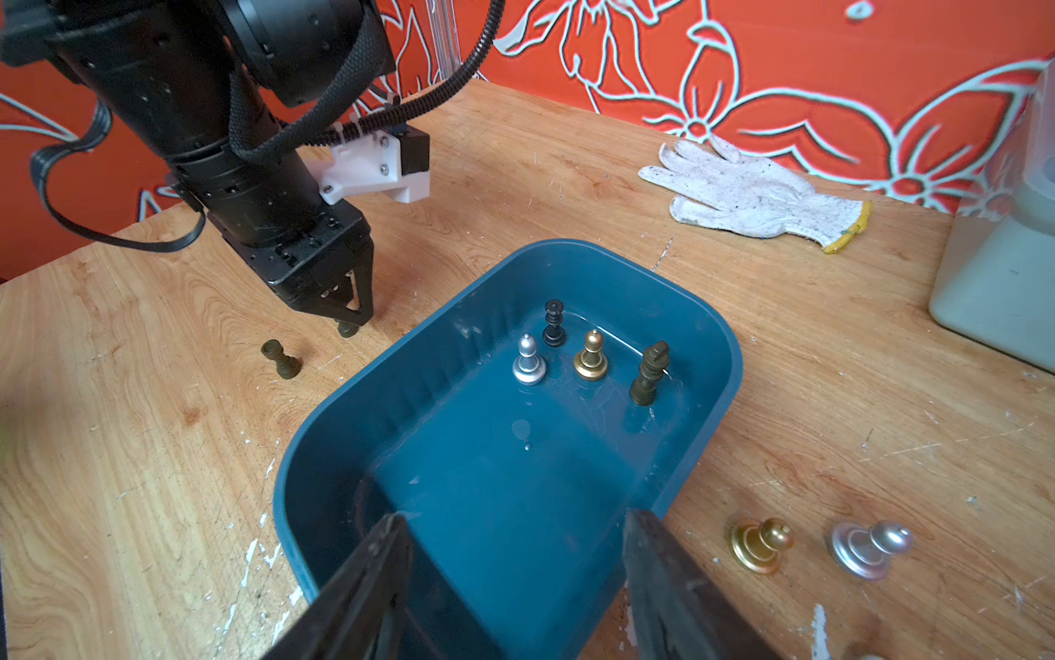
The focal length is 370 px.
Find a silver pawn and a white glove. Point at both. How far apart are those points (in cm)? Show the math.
Silver pawn: at (529, 365), depth ≈ 27.5 cm
White glove: at (760, 200), depth ≈ 37.8 cm
Gap across the image ≈ 28.1 cm
Depth gap = 37.8 - 27.5 = 10.3 cm
Total distance = √(gap across the image² + depth gap²) = √(28.1² + 10.3²) = 29.9 cm
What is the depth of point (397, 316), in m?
0.34
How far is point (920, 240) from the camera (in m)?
0.35
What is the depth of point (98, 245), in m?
0.45
